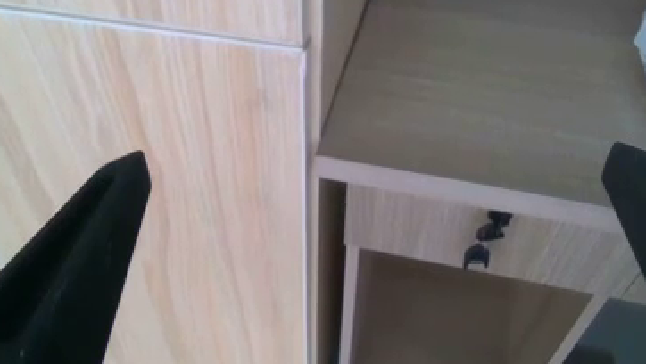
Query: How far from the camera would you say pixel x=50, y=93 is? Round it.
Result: ~0.53 m
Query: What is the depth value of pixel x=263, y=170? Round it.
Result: ~0.54 m
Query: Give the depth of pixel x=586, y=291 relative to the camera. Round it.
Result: ~0.58 m
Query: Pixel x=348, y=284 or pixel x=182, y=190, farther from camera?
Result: pixel x=348, y=284
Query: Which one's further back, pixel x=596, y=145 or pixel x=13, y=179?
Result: pixel x=13, y=179
